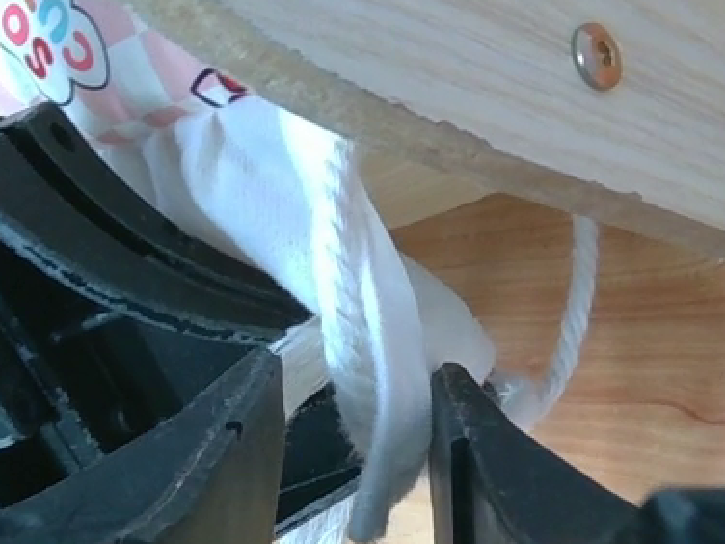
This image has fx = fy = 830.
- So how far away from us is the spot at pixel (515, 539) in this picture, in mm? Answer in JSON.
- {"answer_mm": 65}
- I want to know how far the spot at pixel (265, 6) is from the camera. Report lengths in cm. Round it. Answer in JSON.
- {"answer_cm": 10}
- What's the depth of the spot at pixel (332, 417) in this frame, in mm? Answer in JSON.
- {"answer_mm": 181}
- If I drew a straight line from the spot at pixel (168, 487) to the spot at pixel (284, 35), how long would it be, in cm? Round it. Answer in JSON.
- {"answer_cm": 5}
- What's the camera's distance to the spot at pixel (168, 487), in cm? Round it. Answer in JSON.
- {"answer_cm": 9}
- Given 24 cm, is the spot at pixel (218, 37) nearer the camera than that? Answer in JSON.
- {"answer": true}
